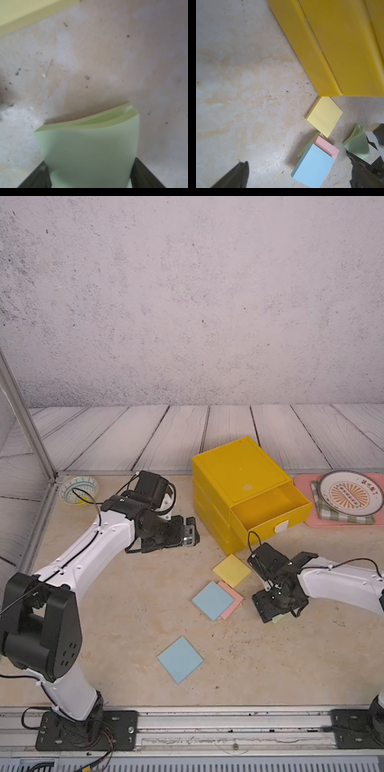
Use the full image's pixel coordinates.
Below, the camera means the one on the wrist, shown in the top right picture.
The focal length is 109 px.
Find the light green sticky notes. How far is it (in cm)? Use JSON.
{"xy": [357, 143], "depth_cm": 29.7}
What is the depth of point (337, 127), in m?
0.292
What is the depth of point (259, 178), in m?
0.220
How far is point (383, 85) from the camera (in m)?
0.125
